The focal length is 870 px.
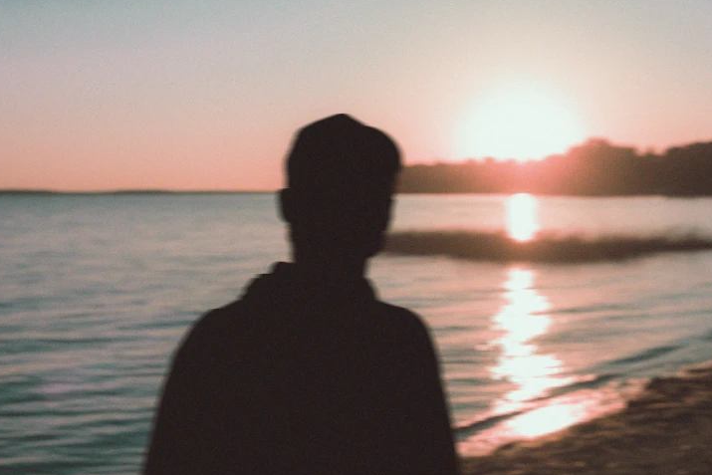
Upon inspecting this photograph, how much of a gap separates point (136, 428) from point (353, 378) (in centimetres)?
1284

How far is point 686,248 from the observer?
189 feet

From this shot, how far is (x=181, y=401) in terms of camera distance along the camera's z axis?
1.96 m

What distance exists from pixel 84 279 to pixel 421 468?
152 ft

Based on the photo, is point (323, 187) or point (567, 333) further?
point (567, 333)

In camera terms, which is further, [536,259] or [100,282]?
[536,259]

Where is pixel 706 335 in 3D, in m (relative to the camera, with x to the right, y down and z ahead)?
(8.95, 2.49, 22.29)

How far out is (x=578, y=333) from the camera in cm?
2381

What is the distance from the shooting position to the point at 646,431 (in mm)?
10370

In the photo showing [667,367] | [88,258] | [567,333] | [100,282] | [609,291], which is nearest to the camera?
[667,367]

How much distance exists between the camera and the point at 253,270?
164ft

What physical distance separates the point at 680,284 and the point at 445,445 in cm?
3721

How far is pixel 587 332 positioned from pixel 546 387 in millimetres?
7994

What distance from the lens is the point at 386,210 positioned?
199 cm

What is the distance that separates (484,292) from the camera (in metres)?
36.2

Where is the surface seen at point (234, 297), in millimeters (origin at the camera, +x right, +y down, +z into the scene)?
(-5198, 2556, 37132)

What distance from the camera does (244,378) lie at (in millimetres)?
1932

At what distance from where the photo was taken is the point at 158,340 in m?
24.6

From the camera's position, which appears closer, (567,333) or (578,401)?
(578,401)

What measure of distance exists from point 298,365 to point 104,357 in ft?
66.5

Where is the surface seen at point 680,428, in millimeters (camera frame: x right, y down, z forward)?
(3810, 2244, 10249)

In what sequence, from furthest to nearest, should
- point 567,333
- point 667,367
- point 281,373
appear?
point 567,333
point 667,367
point 281,373

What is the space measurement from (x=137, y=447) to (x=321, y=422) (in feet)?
38.2
